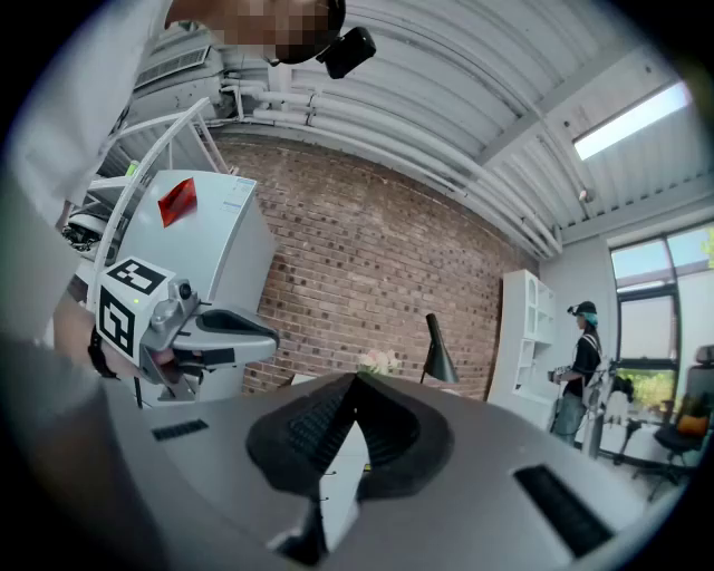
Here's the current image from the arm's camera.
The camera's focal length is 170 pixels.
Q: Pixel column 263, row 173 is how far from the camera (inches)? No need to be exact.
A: Roughly 43 in.
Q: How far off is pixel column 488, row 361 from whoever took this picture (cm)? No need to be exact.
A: Roughly 137 cm.
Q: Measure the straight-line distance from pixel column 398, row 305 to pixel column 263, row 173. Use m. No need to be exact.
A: Roughly 1.48 m.
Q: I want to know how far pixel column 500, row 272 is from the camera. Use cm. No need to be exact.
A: Roughly 158 cm.
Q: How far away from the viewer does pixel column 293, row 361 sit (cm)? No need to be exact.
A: Roughly 97 cm.
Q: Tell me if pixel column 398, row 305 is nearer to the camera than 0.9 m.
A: No.
